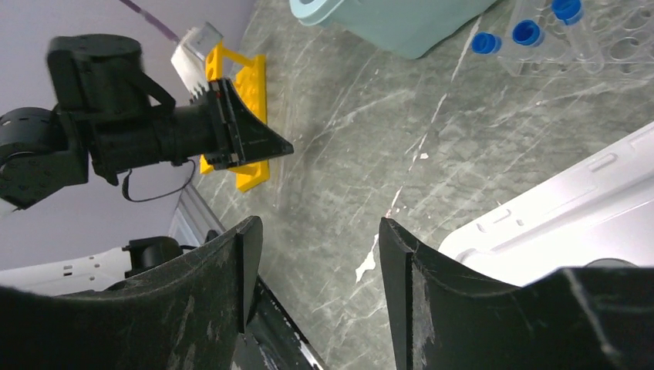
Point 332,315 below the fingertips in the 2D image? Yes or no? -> yes
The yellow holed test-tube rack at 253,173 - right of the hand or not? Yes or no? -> no
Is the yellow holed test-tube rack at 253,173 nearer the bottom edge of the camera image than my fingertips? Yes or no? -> no
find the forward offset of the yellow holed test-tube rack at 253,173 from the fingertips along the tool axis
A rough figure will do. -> about 10 inches
